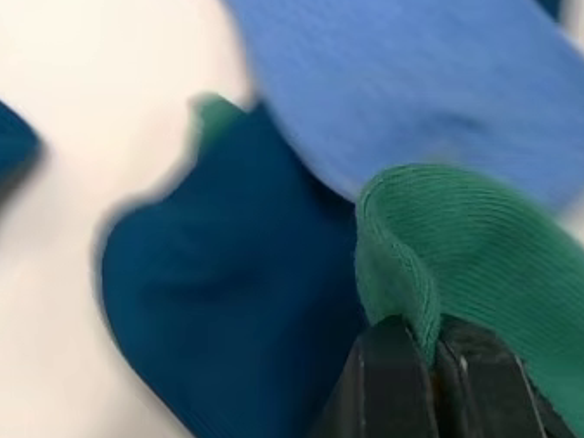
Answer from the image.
What distance is pixel (23, 407) from the camera at? Answer in cm. Tell me briefly.
=> Looks like 16.3 cm.
Tell me how far into the scene pixel (56, 315) sits, measured from the camera. Answer in cm. Tell me briefly.
=> I'd estimate 17.5 cm.
What is the Euclidean distance between pixel (23, 407) and pixel (155, 135)? Answer in cm. Tell me briefly.
=> The distance is about 8.5 cm.
camera to pixel (453, 153) distance pls
Answer in cm. Tell me briefly.
=> It's roughly 16.6 cm from the lens.
